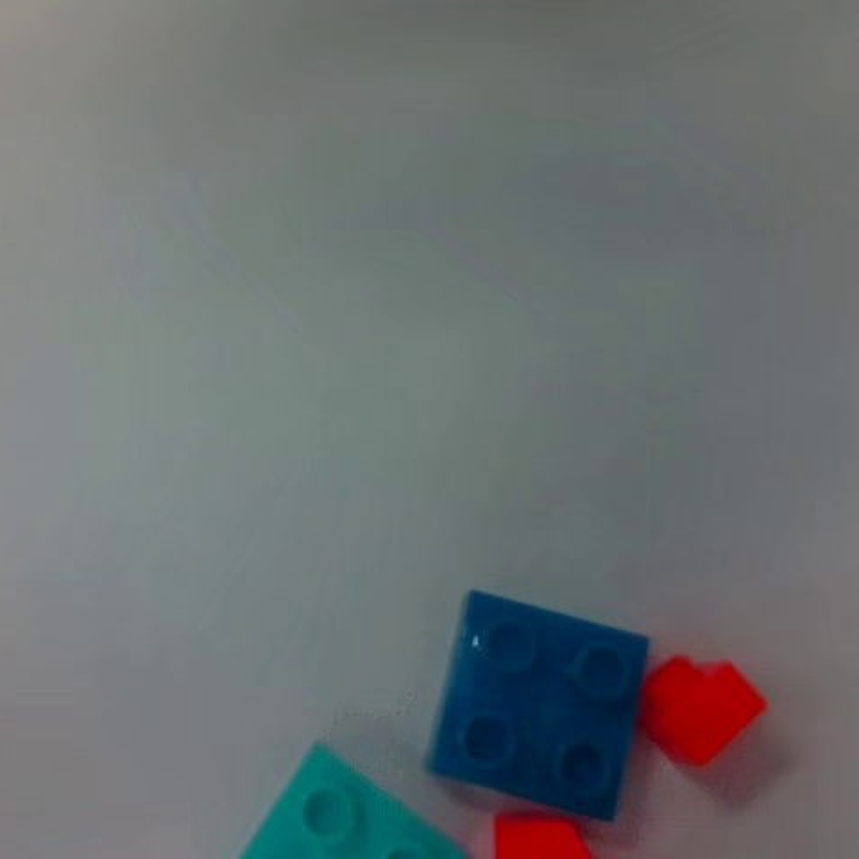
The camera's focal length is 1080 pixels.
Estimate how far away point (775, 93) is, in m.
0.220
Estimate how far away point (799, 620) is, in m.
0.195
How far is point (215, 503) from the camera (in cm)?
20.1
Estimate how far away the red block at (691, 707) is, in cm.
17.8
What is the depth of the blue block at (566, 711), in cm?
17.3
